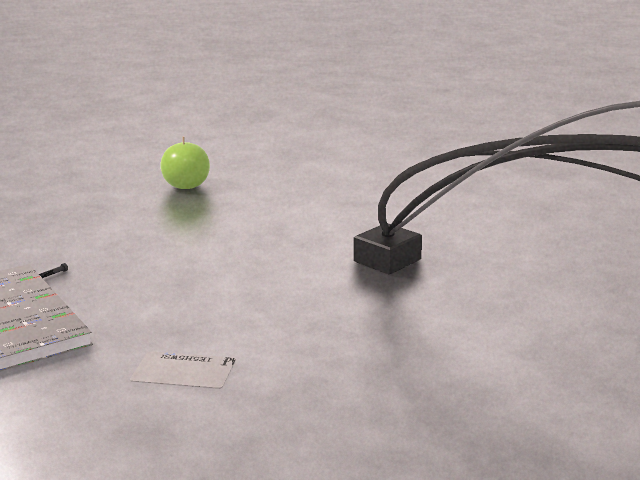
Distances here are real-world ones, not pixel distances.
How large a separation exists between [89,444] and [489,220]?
61.8 centimetres

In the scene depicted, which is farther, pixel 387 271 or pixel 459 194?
pixel 459 194

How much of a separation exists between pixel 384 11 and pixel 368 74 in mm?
668

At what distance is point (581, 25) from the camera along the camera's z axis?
2.366 metres

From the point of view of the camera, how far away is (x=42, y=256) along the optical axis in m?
1.159

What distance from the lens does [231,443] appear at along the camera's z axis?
0.812m

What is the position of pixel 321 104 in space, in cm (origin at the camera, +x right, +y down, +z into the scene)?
(0.3, -23.6, 175.0)

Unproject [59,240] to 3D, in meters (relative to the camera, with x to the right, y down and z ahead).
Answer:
(-0.312, 0.001, 1.202)

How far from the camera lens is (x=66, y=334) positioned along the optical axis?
0.955m

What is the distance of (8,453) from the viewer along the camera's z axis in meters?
0.802

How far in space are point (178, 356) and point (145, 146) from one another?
0.663 meters

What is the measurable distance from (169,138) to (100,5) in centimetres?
124.7

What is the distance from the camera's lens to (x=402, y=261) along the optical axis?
111.2 cm

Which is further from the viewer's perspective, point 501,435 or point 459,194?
point 459,194

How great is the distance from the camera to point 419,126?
162.2 centimetres

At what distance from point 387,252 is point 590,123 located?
0.678m

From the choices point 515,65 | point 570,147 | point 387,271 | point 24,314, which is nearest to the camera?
point 570,147

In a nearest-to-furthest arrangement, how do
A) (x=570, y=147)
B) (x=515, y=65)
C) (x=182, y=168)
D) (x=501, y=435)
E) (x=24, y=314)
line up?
1. (x=501, y=435)
2. (x=570, y=147)
3. (x=24, y=314)
4. (x=182, y=168)
5. (x=515, y=65)

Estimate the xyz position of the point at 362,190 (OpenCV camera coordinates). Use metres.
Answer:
(0.057, -0.067, 1.351)

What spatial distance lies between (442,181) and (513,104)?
770 mm

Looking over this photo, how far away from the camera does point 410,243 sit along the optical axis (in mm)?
1114

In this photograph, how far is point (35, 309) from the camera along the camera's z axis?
100.4 centimetres
